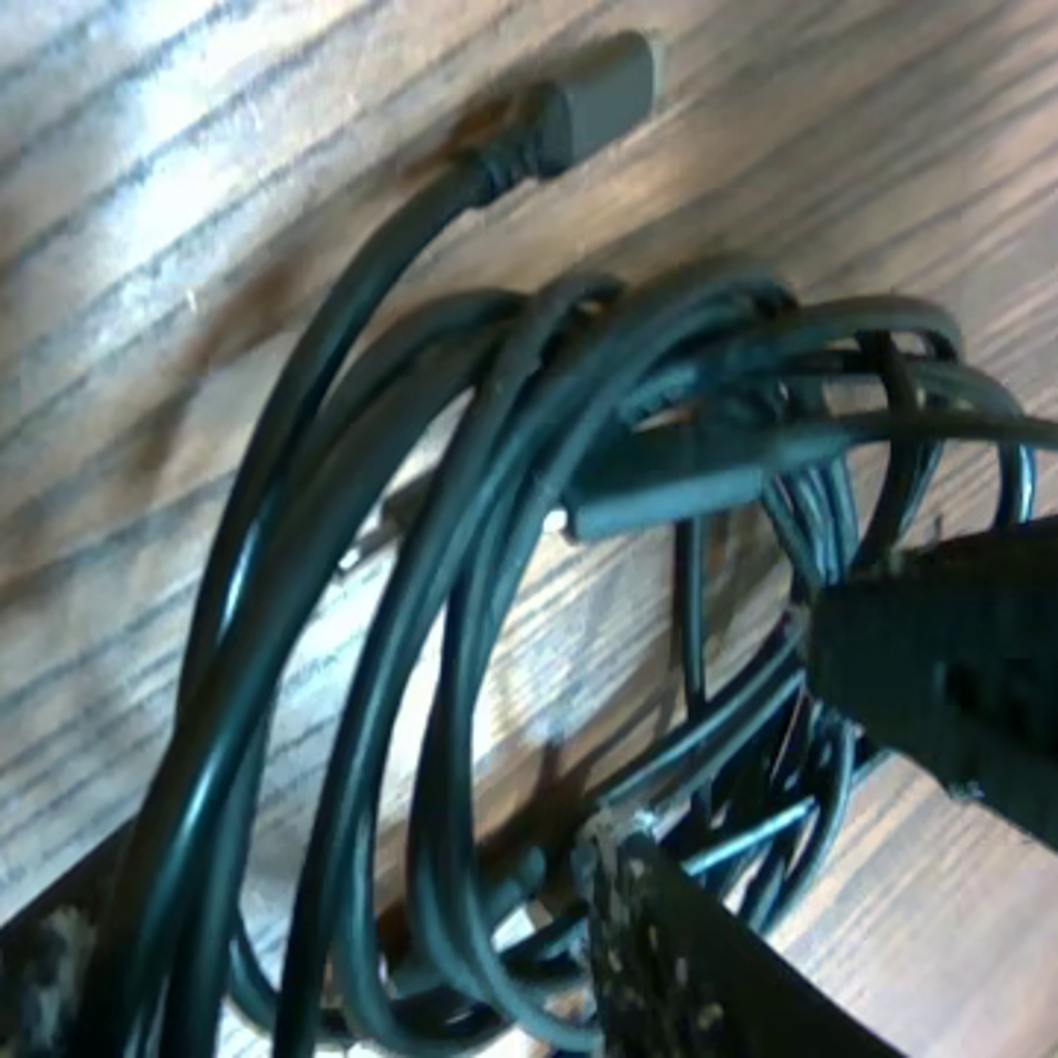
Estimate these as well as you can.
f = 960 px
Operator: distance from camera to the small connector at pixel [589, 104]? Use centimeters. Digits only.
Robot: 11.7
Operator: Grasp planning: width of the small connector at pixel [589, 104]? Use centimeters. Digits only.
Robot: 1.1
